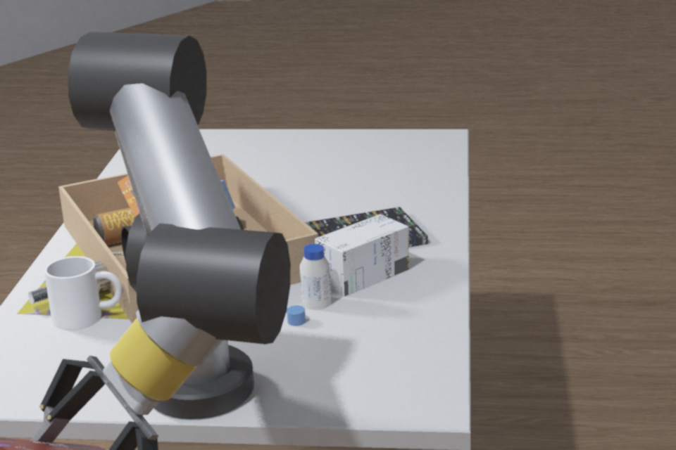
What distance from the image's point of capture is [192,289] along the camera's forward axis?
3.495ft

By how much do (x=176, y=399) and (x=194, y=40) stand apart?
0.460m

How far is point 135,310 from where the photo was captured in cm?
169.2

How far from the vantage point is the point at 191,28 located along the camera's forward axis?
5779 millimetres

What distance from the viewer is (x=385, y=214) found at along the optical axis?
6.533 feet

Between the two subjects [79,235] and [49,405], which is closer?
[49,405]

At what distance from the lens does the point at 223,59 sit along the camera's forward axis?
525.8cm

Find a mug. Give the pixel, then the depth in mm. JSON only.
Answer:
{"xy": [77, 292], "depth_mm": 1669}

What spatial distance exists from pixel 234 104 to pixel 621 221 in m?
1.772

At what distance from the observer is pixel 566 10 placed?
583.1cm

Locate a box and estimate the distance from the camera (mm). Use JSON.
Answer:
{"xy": [365, 253], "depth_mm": 1755}

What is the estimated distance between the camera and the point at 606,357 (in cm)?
280.2

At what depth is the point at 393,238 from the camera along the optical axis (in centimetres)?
178.5

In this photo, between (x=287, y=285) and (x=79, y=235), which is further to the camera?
(x=79, y=235)

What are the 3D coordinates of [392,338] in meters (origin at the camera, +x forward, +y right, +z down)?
(1.635, 0.076, 0.159)

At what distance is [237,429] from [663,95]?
3.503 metres

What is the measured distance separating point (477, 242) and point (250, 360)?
1.959 m

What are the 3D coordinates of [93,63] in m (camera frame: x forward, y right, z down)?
(1.234, -0.257, -0.170)

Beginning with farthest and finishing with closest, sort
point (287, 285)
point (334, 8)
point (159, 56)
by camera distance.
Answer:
point (334, 8), point (159, 56), point (287, 285)
